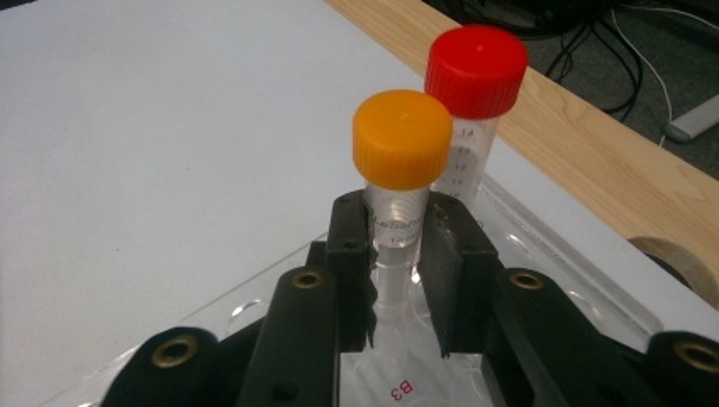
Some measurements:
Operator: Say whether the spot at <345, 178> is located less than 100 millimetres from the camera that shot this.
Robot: no
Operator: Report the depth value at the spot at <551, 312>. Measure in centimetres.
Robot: It's 6.2 centimetres away.
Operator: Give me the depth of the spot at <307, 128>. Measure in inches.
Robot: Looks like 9.9 inches.
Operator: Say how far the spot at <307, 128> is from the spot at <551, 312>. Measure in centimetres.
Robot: Best guess: 21.4 centimetres.
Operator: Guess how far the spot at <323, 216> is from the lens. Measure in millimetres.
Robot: Maybe 209 millimetres.
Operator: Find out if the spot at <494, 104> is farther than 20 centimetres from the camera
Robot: no
